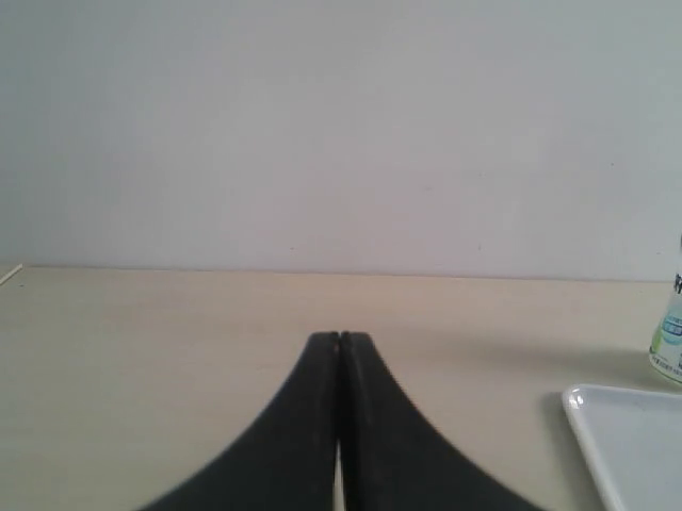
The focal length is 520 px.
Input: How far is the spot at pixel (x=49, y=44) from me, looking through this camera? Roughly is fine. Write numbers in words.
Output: five hundred eighty-nine millimetres
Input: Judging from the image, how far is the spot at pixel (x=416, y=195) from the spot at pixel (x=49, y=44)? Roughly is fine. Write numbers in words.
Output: four hundred fifty-nine millimetres
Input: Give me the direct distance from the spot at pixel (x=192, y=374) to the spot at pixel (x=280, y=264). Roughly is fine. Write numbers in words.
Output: two hundred thirty-six millimetres
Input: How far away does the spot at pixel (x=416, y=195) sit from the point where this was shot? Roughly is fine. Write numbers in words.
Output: six hundred seventy-five millimetres
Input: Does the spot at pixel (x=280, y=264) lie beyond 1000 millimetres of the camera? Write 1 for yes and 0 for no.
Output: 0
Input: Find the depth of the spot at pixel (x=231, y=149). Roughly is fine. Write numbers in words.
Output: six hundred forty-one millimetres
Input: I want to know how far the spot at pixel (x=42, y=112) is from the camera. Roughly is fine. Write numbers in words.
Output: six hundred eighteen millimetres
